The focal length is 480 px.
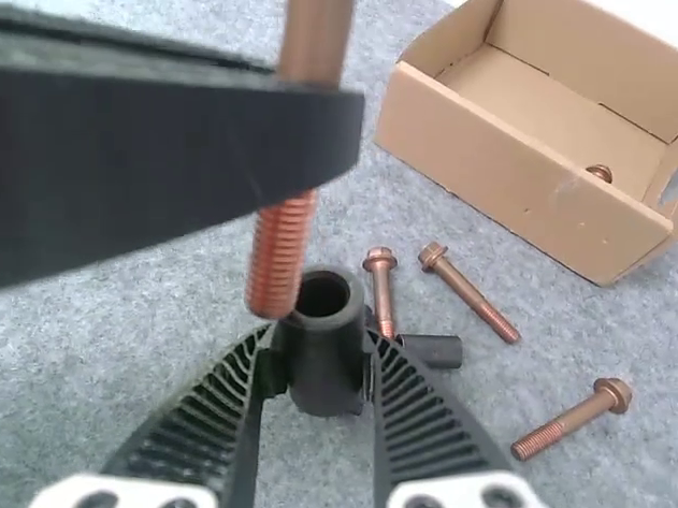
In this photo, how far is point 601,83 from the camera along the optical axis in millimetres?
402

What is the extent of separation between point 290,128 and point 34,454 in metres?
0.229

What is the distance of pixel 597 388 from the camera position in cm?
27.2

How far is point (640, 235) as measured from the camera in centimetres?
26.8

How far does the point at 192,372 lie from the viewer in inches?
9.81

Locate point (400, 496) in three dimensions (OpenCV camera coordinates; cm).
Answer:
(0.9, 3.7, 7.4)

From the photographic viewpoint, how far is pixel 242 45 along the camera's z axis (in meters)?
0.390

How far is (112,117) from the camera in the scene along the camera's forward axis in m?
0.046

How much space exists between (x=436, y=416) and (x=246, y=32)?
38.5 cm

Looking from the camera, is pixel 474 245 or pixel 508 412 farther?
pixel 474 245

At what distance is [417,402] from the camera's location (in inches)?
3.79

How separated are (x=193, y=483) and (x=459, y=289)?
23.5 centimetres

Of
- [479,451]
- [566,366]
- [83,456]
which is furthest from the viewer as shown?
[566,366]

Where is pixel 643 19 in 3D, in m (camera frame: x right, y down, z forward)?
(0.243, -0.188, 0.382)

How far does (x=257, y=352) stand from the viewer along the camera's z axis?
109 millimetres

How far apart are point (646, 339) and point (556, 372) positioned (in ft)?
0.233

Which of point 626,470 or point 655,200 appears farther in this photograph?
point 655,200

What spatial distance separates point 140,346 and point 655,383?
0.294m

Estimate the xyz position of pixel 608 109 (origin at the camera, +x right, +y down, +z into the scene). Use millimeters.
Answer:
(232, -125, 413)

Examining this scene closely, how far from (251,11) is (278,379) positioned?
39.0cm

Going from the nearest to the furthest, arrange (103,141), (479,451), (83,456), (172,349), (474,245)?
(103,141)
(479,451)
(83,456)
(172,349)
(474,245)

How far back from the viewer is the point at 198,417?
8.9cm

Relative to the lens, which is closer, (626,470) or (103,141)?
(103,141)
